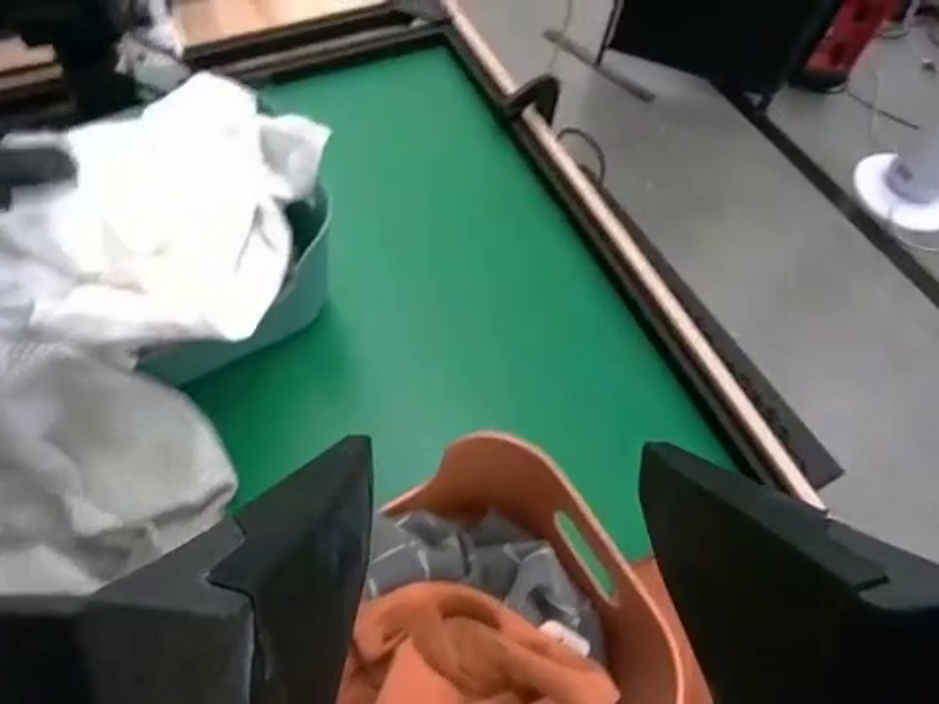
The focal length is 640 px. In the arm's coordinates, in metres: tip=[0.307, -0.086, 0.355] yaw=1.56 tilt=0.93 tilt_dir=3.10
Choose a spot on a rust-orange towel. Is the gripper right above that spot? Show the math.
Rust-orange towel: at (447, 648)
Going straight down, the gripper lands at: (451, 661)
Gap right in the picture ~ -0.002 m
Gap up in the picture ~ 0.007 m
Picture right, in the arm's axes = (cos(yaw), sin(yaw)) = (cos(1.56), sin(1.56)) = (0.011, 1.000)
Picture up, in the arm's axes = (-sin(yaw), cos(yaw)) = (-1.000, 0.011)
Move = gap right * picture right + gap up * picture up = -0.002 * (0.011, 1.000) + 0.007 * (-1.000, 0.011) = (-0.007, -0.002) m
Target = tip + move = (0.307, -0.086) + (-0.007, -0.002) = (0.300, -0.088) m
Length of the move = sqrt((-0.007)**2 + (-0.002)**2) = 0.007 m
Lined up (within 0.02 m)? 0.007 < 0.02, so yes
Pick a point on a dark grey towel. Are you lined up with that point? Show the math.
Dark grey towel: at (486, 556)
Going straight down, the gripper lands at: (451, 661)
Gap right in the picture ~ 0.022 m
Gap up in the picture ~ 0.062 m
Picture right, in the arm's axes = (cos(yaw), sin(yaw)) = (cos(1.56), sin(1.56)) = (0.011, 1.000)
Picture up, in the arm's axes = (-sin(yaw), cos(yaw)) = (-1.000, 0.011)
Move = gap right * picture right + gap up * picture up = 0.022 * (0.011, 1.000) + 0.062 * (-1.000, 0.011) = (-0.062, 0.023) m
Target = tip + move = (0.307, -0.086) + (-0.062, 0.023) = (0.245, -0.063) m
Length of the move = sqrt((-0.062)**2 + 0.023**2) = 0.066 m
Lined up (within 0.02 m)? 0.066 >= 0.02, so no
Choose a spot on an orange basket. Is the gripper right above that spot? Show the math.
Orange basket: at (497, 476)
Going straight down, the gripper lands at: (451, 661)
Gap right in the picture ~ 0.029 m
Gap up in the picture ~ 0.108 m
Picture right, in the arm's axes = (cos(yaw), sin(yaw)) = (cos(1.56), sin(1.56)) = (0.011, 1.000)
Picture up, in the arm's axes = (-sin(yaw), cos(yaw)) = (-1.000, 0.011)
Move = gap right * picture right + gap up * picture up = 0.029 * (0.011, 1.000) + 0.108 * (-1.000, 0.011) = (-0.108, 0.030) m
Target = tip + move = (0.307, -0.086) + (-0.108, 0.030) = (0.199, -0.056) m
Length of the move = sqrt((-0.108)**2 + 0.030**2) = 0.112 m
Lined up (within 0.02 m)? 0.112 >= 0.02, so no
